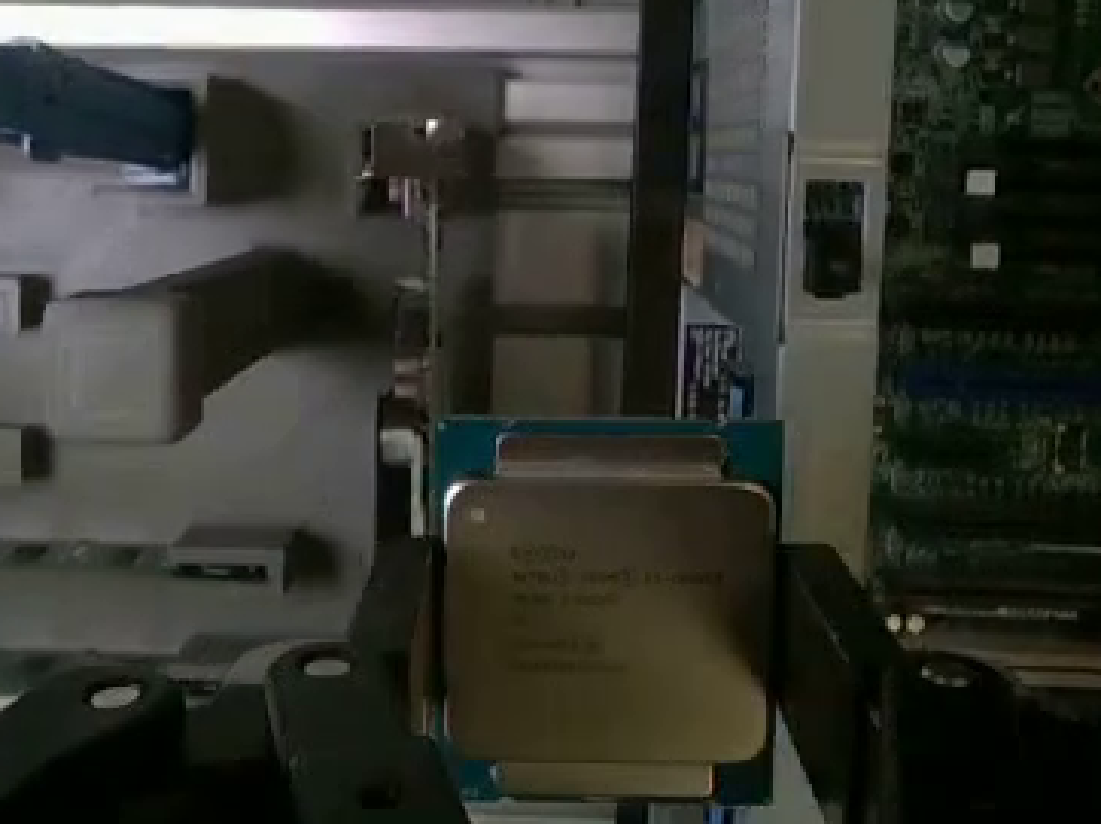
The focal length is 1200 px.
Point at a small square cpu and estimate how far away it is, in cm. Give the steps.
Position in the image: (612, 545)
Edges: (602, 796), (607, 419)
Size in the image = √((607 − 602)² + (796 − 419)²) = 377 px
True size ≈ 4.6 cm
Depth = focal length × true size ÷ size in the image = 1200 × 4.6 ÷ 377 = 14.6 cm
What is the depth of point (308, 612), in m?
0.37
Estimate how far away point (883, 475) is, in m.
0.36
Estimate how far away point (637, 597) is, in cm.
14.4
